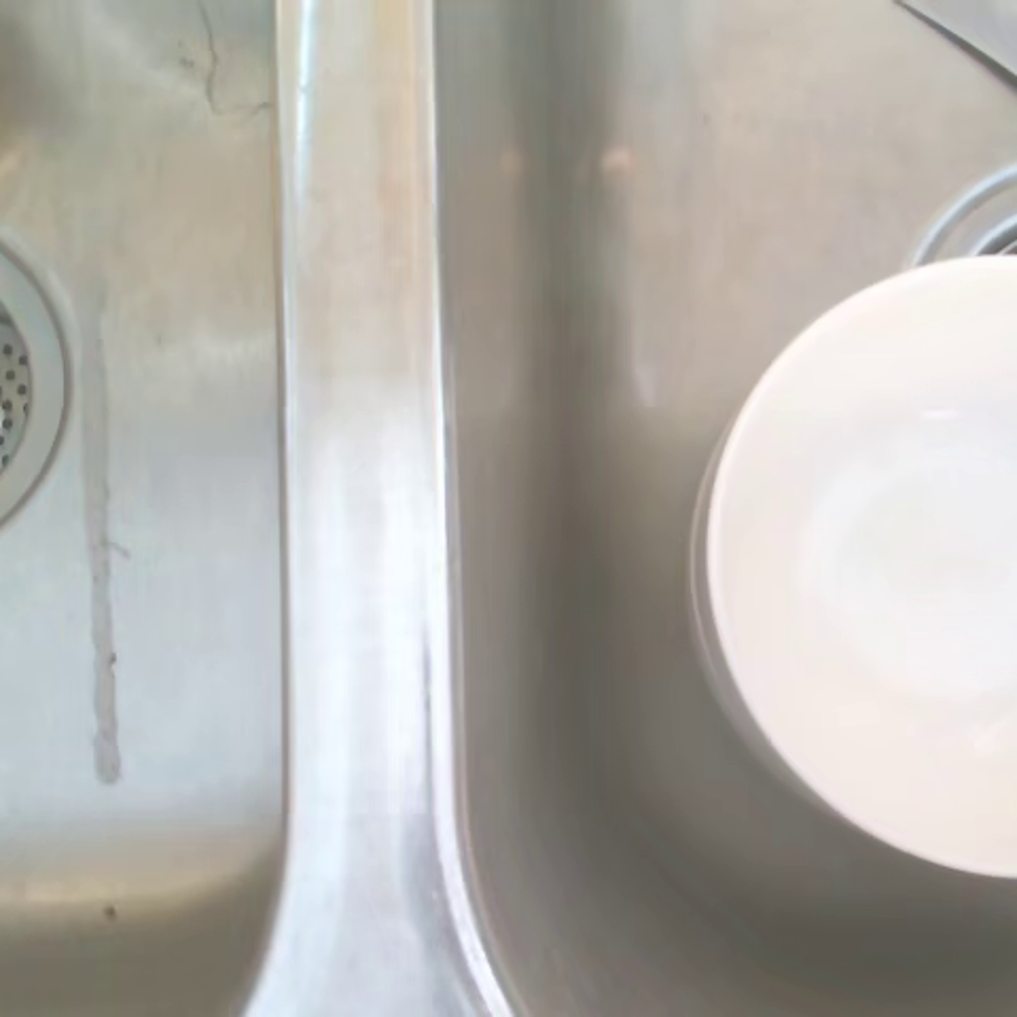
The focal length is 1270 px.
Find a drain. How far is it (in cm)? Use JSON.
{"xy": [11, 369], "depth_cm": 43.0}
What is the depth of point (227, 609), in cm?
42.7
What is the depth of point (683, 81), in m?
0.432
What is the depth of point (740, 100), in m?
0.432
